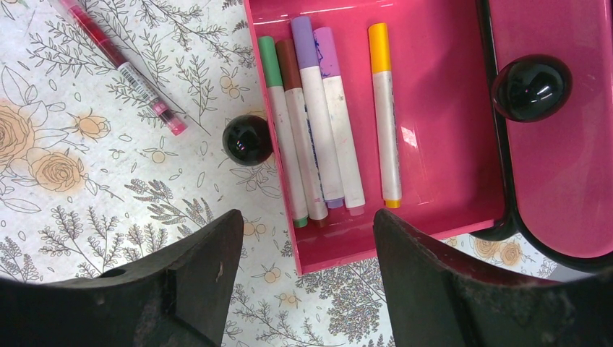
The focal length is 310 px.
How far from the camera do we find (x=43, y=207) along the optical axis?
21.3 cm

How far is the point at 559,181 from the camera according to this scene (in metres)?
0.15

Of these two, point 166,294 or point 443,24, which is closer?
point 166,294

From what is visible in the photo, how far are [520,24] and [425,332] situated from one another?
0.15 m

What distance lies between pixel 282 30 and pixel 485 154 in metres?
0.17

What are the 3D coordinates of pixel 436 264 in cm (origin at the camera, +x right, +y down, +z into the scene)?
(3.2, 2.2, 8.0)

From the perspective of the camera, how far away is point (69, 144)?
0.706 feet

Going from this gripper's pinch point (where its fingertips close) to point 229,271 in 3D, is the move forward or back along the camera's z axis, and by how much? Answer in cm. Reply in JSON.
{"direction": "back", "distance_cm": 2.6}

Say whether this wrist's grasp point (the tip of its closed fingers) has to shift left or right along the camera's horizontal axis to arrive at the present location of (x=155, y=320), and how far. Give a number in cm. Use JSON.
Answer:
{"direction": "left", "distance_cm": 3.2}

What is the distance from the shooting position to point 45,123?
0.688ft

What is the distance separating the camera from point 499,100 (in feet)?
0.48

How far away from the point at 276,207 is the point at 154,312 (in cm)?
20.2

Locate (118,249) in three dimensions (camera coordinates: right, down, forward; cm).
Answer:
(-14.2, 5.4, 23.0)

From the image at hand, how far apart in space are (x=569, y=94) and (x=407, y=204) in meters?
0.12

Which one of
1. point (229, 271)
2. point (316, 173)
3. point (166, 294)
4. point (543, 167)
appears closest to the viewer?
point (166, 294)

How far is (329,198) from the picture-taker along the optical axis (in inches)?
8.30

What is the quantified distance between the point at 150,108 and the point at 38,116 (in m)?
0.07

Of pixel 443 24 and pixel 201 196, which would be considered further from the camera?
pixel 201 196

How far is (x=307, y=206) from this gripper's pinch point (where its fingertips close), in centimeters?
6.5

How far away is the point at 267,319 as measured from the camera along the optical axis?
272 millimetres

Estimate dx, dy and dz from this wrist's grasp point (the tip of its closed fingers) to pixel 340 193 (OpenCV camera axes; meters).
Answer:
(0.021, -0.007, 0.061)

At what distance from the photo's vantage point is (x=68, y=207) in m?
0.22

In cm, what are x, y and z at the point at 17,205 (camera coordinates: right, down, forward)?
(-19.7, 1.9, 20.9)

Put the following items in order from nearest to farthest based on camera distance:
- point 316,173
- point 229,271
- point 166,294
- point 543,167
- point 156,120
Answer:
point 166,294 < point 229,271 < point 543,167 < point 316,173 < point 156,120

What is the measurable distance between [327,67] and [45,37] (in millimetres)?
188

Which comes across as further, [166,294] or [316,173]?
[316,173]

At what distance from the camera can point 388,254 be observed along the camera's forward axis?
0.396 ft
